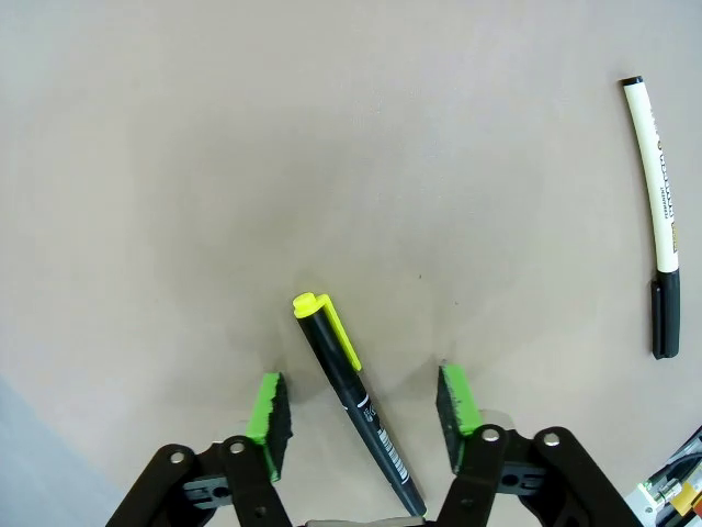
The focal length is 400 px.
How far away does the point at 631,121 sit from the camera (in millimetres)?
130

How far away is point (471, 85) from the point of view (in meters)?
0.127

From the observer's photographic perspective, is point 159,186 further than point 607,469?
No

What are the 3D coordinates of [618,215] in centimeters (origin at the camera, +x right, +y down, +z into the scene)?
(11.5, -2.2, 14.2)

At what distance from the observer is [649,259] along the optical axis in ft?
0.486

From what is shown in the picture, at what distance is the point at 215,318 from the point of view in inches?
5.85

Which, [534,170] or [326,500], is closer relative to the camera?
[534,170]

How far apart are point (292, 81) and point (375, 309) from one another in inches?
3.47

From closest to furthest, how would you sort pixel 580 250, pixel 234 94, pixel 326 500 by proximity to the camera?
pixel 234 94 < pixel 580 250 < pixel 326 500

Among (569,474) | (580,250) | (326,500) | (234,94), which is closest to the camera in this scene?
(569,474)

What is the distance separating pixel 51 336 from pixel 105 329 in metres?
0.037

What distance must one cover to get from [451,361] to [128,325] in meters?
0.136

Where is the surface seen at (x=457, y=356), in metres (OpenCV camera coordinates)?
(0.045, 0.037, 0.157)

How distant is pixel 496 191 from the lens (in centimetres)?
13.8

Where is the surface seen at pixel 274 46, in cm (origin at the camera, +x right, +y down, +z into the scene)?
(-2.6, -7.6, 12.2)

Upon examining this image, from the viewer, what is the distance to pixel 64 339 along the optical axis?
0.493 ft

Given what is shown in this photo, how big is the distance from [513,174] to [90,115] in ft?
0.541

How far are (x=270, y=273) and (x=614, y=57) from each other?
169mm

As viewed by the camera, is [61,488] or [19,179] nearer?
[19,179]

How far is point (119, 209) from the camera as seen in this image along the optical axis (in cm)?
13.5

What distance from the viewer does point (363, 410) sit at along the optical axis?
14.9 centimetres

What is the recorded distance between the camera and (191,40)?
4.68 inches
